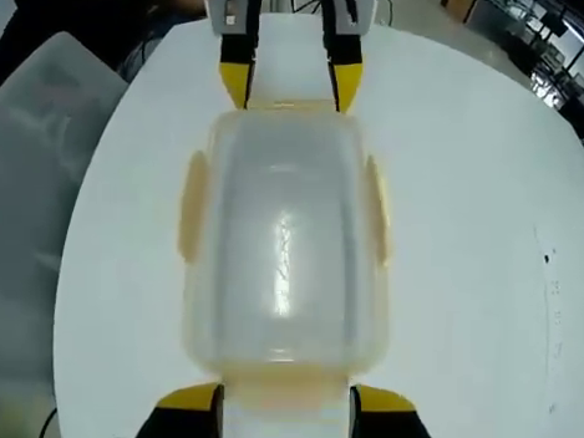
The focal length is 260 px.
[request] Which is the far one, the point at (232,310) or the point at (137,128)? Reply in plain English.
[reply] Probably the point at (137,128).
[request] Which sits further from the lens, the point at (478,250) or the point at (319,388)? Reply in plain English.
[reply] Looks like the point at (478,250).
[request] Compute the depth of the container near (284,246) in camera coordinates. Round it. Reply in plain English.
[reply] About 0.21 metres.
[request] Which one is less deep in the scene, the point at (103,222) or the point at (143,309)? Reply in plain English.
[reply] The point at (143,309) is nearer.
